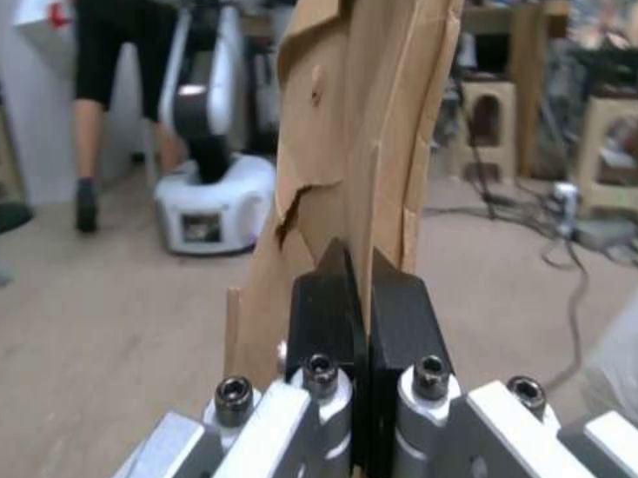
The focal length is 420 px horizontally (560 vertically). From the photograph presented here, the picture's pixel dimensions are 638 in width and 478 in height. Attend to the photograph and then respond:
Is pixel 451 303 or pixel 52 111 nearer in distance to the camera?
pixel 451 303

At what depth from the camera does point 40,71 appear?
6.805 feet

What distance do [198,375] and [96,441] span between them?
261 mm

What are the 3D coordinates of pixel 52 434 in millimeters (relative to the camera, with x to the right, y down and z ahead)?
(-609, 335, 942)

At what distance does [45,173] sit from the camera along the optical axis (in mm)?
2209

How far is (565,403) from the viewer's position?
103.4 cm

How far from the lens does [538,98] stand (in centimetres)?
218.5

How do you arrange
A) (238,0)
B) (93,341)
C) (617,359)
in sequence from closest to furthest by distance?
(617,359), (93,341), (238,0)

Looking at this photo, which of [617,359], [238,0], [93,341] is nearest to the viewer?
[617,359]

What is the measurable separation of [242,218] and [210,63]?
1.504ft

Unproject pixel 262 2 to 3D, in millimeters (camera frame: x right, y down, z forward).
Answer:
(-215, -680, 1656)

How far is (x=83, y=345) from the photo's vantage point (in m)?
1.200

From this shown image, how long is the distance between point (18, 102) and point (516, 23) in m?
2.556

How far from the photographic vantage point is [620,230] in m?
1.729

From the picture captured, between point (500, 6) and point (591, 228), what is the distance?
110.0 centimetres

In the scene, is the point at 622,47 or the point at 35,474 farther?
the point at 622,47

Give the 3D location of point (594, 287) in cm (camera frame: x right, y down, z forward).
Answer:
(95.0, 12.6, 146.4)

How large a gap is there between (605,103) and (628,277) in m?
0.535

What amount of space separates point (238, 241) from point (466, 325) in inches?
36.22

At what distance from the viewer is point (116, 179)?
239.1 cm

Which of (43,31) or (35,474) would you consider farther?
(43,31)

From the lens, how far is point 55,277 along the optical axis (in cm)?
151.3

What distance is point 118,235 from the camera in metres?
1.791
